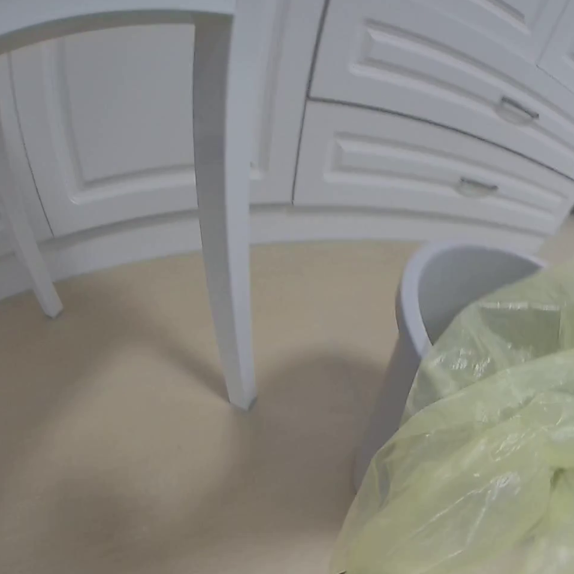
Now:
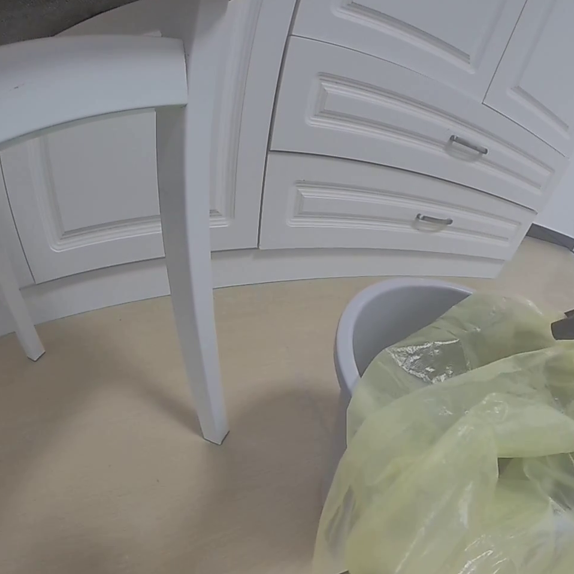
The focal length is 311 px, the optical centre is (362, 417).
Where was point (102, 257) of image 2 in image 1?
[125, 210]
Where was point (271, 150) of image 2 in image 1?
[310, 98]
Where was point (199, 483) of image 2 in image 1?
[224, 451]
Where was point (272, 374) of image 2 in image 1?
[305, 337]
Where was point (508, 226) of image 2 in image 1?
[554, 198]
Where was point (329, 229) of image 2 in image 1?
[369, 187]
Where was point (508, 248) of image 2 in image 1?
[552, 222]
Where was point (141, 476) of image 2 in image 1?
[162, 441]
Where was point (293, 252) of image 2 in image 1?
[329, 210]
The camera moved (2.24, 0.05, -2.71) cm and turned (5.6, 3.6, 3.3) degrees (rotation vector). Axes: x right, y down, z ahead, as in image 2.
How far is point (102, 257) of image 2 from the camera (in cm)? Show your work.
In image 1: (125, 210)
Lens distortion: too large to triangulate
Estimated depth ≈ 37.7 cm
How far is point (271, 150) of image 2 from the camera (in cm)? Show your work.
In image 1: (310, 98)
Lens distortion: too large to triangulate
Estimated depth ≈ 38.4 cm
